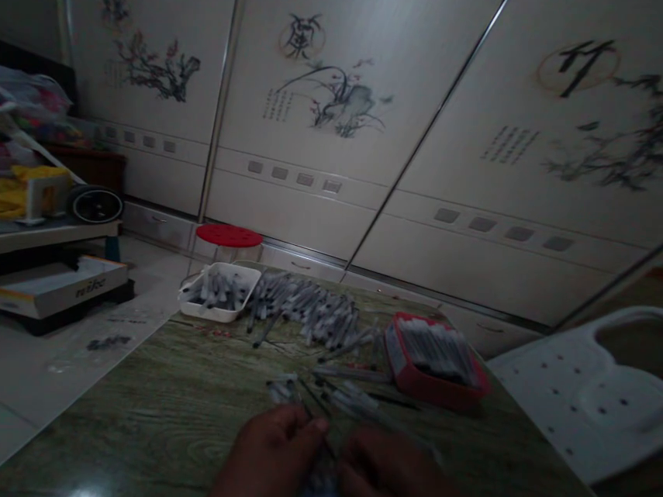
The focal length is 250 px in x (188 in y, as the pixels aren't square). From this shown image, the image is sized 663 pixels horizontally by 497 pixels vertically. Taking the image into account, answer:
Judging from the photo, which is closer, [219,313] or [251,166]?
[219,313]

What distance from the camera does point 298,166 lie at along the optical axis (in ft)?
4.14

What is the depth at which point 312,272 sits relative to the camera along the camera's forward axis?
141.2 cm

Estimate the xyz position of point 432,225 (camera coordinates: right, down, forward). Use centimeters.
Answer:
(45.1, -13.9, 122.3)

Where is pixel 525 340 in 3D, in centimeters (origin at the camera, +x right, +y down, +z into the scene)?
(99.9, 64.4, 147.5)

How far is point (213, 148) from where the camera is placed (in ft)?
4.18

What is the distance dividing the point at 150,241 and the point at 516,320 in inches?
93.29

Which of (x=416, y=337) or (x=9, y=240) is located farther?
(x=9, y=240)

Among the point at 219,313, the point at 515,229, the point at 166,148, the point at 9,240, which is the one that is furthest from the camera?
the point at 166,148

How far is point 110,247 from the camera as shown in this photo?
1.06m

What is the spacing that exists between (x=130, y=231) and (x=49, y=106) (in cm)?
102.6

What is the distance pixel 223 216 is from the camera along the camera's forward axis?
57.17 inches

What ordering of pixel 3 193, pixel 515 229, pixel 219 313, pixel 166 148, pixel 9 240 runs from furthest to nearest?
1. pixel 166 148
2. pixel 515 229
3. pixel 3 193
4. pixel 9 240
5. pixel 219 313

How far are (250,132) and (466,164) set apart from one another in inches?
40.46

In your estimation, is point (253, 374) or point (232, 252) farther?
point (232, 252)

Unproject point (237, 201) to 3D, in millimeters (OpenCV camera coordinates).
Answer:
(-562, -373, 1397)

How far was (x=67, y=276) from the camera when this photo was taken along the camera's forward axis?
3.196 feet

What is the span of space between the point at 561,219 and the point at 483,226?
276 millimetres

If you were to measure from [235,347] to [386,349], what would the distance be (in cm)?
30.2

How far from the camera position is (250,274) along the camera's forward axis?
1.943 ft

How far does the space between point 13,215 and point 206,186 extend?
2.743 ft

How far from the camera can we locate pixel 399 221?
4.125 ft

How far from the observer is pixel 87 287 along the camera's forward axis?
2.726 feet
